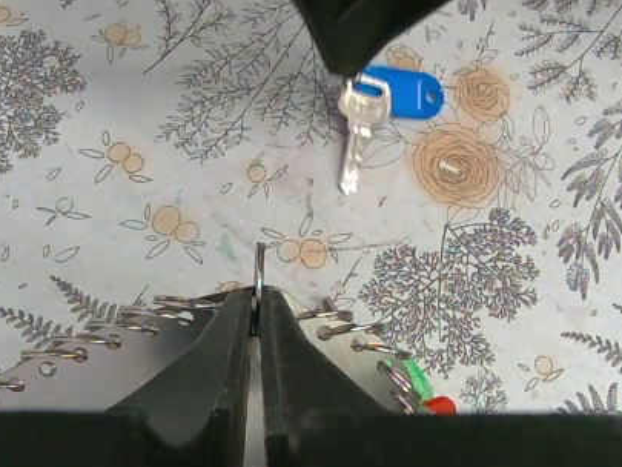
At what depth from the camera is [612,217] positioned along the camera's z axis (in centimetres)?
27.0

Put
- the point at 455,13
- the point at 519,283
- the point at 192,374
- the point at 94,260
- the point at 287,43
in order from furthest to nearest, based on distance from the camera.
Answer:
the point at 455,13
the point at 287,43
the point at 519,283
the point at 94,260
the point at 192,374

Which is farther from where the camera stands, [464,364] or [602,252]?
[602,252]

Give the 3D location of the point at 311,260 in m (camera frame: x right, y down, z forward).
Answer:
(0.000, 0.011, 0.242)

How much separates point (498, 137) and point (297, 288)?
0.117m

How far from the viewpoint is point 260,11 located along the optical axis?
27.9 centimetres

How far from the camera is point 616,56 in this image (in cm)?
30.2

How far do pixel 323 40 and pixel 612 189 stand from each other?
148mm

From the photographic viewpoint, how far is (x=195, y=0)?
10.85 inches

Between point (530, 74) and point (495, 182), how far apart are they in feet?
0.205

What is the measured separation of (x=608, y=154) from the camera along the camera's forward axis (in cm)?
28.2

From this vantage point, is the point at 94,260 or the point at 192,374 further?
the point at 94,260

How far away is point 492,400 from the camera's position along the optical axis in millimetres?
235

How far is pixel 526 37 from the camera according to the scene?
298 millimetres

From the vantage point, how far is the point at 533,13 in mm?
304

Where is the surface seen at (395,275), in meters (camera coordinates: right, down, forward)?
(0.034, 0.017, 0.246)

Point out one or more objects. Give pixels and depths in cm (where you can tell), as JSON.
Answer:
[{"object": "blue key", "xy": [403, 97], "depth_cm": 26.9}, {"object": "thin metal keyring", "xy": [258, 263]}]

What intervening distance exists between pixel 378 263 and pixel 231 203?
0.213 feet
